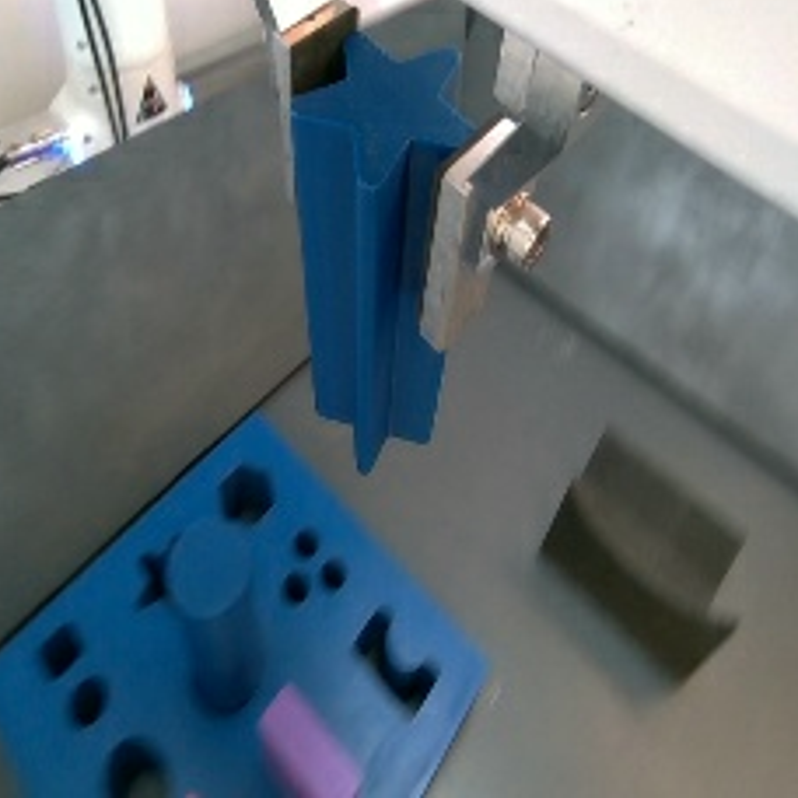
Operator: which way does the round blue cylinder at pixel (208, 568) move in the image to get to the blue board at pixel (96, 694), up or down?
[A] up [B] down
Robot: B
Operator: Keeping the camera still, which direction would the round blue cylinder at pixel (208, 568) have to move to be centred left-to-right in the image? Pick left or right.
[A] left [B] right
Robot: B
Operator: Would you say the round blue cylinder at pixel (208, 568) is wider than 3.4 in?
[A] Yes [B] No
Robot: B
